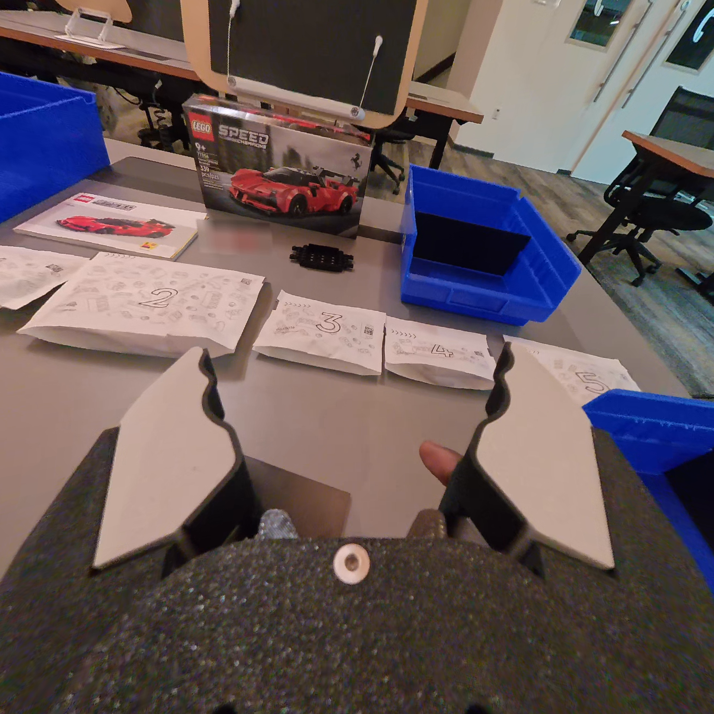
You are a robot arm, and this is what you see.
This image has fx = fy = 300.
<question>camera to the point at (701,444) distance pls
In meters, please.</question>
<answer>I'd estimate 0.266 meters.</answer>
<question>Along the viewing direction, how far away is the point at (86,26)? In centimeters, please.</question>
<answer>It's about 135.6 centimeters away.</answer>
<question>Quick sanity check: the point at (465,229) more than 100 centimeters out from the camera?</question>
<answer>No.</answer>
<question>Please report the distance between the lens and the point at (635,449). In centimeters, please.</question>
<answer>27.7 centimeters from the camera.</answer>
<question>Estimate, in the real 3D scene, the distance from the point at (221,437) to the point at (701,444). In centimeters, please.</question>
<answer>I get 39.4 centimeters.</answer>
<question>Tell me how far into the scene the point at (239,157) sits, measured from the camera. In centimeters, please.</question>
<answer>That's 44.4 centimeters.</answer>
